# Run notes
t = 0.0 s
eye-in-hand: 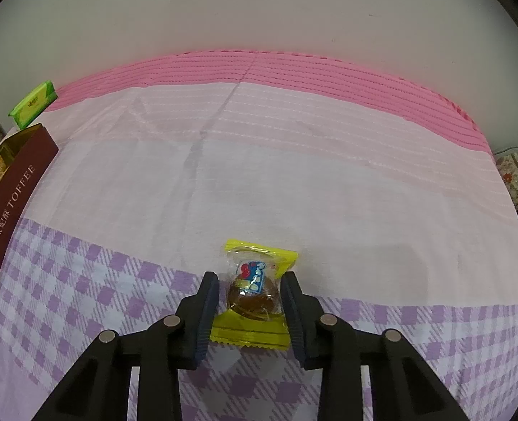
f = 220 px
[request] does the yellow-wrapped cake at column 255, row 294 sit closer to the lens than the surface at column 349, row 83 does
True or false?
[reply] True.
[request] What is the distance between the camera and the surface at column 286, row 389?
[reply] Approximately 9.1cm.
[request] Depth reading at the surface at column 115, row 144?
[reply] Approximately 20.0cm.
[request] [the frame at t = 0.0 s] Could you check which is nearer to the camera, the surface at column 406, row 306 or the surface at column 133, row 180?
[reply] The surface at column 406, row 306.
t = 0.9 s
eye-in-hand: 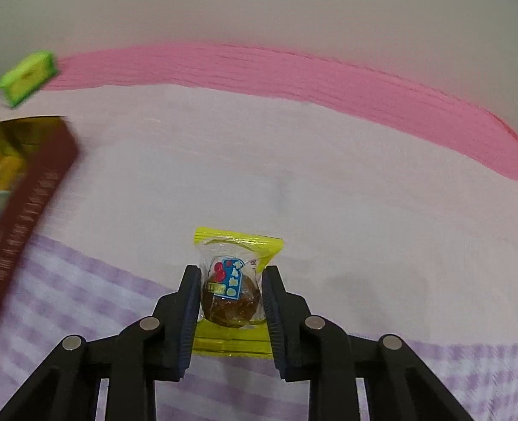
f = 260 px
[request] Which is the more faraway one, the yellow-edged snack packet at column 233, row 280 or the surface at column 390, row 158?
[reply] The surface at column 390, row 158.
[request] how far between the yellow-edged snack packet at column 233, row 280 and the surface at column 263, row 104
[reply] Approximately 25.2cm.
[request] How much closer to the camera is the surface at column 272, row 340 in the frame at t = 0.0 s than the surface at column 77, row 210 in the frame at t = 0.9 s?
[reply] 10.6cm.
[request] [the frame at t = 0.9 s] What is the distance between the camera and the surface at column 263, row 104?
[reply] Approximately 30.4cm.
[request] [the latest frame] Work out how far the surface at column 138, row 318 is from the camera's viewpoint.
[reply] Approximately 16.3cm.
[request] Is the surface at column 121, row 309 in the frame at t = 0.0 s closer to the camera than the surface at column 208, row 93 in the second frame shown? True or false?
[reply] True.
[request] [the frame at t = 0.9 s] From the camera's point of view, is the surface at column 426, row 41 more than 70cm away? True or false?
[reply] False.
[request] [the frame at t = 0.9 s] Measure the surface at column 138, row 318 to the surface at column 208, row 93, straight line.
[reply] Approximately 27.9cm.
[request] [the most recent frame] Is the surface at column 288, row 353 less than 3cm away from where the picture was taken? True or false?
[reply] False.
